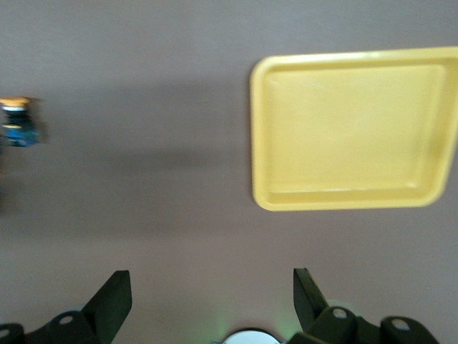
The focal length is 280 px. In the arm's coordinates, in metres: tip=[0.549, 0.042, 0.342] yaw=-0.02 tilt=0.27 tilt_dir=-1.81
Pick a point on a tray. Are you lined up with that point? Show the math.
Tray: pixel (353, 129)
Going straight down, the gripper lands at: (234, 135)
Gap right in the image ≈ 0.207 m
Gap up in the image ≈ 0.010 m
Image right, in the arm's axes = (cos(yaw), sin(yaw)) = (cos(-0.02), sin(-0.02)) = (1.000, -0.020)
Image up, in the arm's axes = (-sin(yaw), cos(yaw)) = (0.020, 1.000)
Move = gap right × image right + gap up × image up = 0.207 × (1.000, -0.020) + 0.010 × (0.020, 1.000) = (0.207, 0.006) m
Goal = tip + move = (0.549, 0.042) + (0.207, 0.006) = (0.756, 0.048) m
Distance to move = √(0.207² + 0.006²) = 0.207 m
Lined up (within 0.02 m)? 0.207 ≥ 0.02, so no
